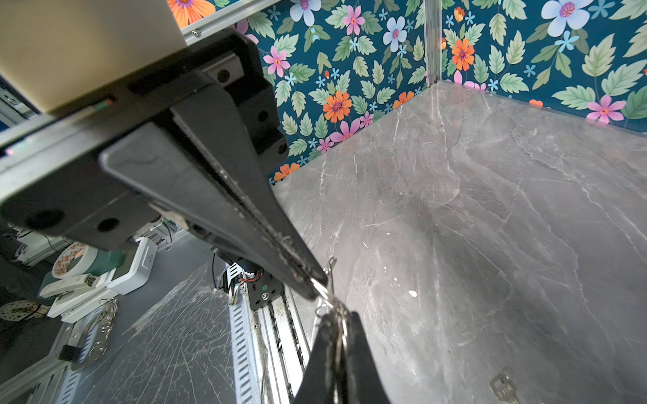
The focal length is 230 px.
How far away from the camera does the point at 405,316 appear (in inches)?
14.00

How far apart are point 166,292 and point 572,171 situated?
896 mm

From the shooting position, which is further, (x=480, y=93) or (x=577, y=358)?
(x=480, y=93)

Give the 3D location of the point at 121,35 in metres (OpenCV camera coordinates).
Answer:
(-0.075, -0.051, 0.078)

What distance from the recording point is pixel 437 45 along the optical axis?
0.764m

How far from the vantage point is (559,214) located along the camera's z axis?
0.381 meters

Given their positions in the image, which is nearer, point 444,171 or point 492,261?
point 492,261

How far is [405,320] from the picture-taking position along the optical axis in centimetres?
35.4

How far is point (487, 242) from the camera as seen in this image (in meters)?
0.390

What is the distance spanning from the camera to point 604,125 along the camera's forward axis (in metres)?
0.470

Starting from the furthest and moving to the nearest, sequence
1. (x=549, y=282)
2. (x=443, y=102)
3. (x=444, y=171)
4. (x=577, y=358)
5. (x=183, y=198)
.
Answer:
(x=443, y=102), (x=444, y=171), (x=549, y=282), (x=577, y=358), (x=183, y=198)

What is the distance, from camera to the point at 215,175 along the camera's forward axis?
0.081 meters

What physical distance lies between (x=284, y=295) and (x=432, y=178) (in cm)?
39.6

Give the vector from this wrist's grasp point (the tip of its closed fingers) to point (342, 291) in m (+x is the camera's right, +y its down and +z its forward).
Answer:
(0.007, 0.117, 0.320)

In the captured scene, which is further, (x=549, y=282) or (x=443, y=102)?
(x=443, y=102)

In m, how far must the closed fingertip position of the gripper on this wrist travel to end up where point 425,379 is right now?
0.297

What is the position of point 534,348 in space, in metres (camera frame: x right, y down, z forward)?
(0.247, 0.184, 0.287)

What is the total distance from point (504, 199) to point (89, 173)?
0.531 metres

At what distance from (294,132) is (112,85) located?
2.218 ft

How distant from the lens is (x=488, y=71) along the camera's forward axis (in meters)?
0.660

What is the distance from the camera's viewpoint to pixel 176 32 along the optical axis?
0.293 feet

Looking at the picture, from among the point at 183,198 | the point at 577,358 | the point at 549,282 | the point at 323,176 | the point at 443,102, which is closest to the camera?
the point at 183,198

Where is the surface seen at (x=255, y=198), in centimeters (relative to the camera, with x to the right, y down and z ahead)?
(-2.9, 0.1, 7.8)

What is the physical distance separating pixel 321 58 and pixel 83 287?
82.2cm

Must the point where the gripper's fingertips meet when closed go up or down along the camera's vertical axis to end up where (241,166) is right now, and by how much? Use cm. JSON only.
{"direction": "up", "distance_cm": 6.0}

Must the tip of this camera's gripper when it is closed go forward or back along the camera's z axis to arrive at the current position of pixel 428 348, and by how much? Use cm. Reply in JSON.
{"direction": "forward", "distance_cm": 22.8}

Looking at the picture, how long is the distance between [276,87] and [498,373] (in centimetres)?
72.5
